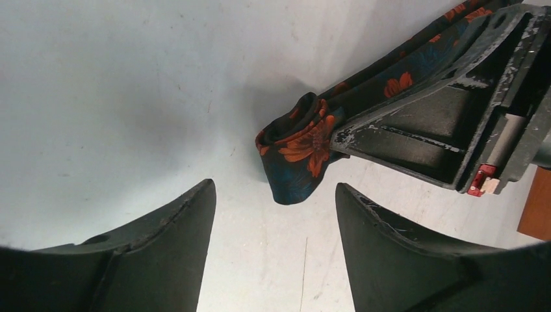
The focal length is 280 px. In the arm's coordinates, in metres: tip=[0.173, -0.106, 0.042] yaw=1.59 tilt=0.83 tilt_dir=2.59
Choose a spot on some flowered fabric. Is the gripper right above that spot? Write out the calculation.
Flowered fabric: at (297, 155)
Where the gripper would land: (243, 173)
Error right in the image: about 0.017 m
Error up in the image: about 0.016 m
Image right, in the arm's axes = (cos(yaw), sin(yaw)) = (cos(1.59), sin(1.59)) = (-0.019, 1.000)
Image up, in the arm's axes = (-sin(yaw), cos(yaw)) = (-1.000, -0.019)
Move = error right * image right + error up * image up = 0.017 * (-0.019, 1.000) + 0.016 * (-1.000, -0.019) = (-0.016, 0.017) m
Target = tip + move = (0.173, -0.106) + (-0.016, 0.017) = (0.157, -0.089) m
Distance to move = sqrt((-0.016)^2 + 0.017^2) = 0.023 m
Lined up (within 0.02 m)? 0.023 >= 0.02, so no
